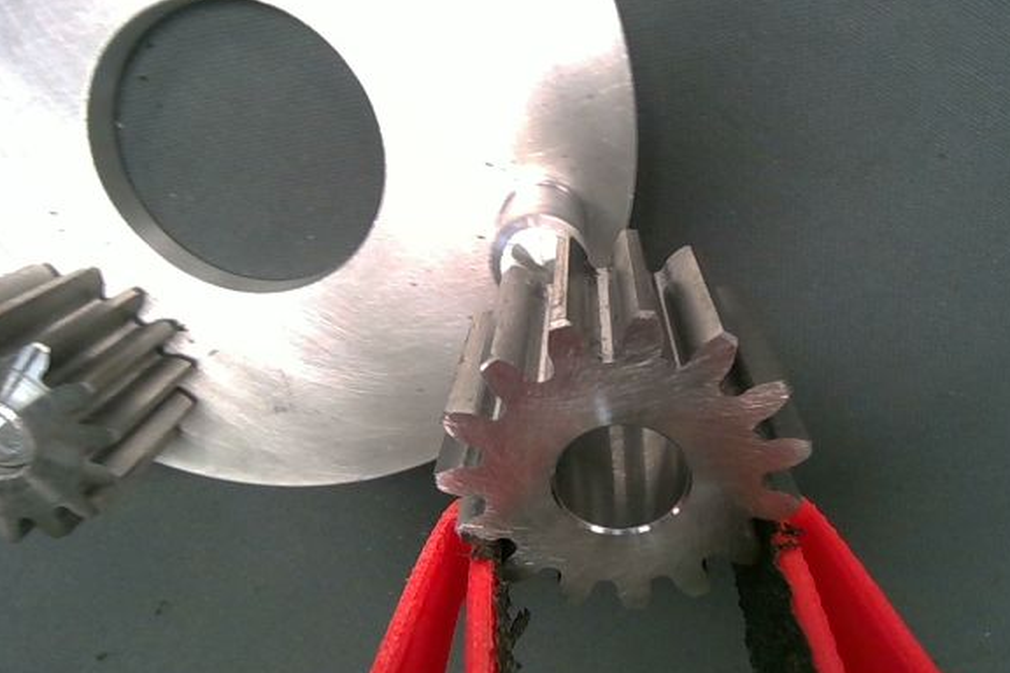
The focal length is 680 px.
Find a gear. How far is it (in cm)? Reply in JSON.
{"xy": [632, 484], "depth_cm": 8.2}
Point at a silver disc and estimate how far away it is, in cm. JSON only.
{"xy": [491, 67], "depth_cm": 11.1}
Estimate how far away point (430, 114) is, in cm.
11.4
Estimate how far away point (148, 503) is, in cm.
15.1
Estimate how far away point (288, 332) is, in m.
0.129
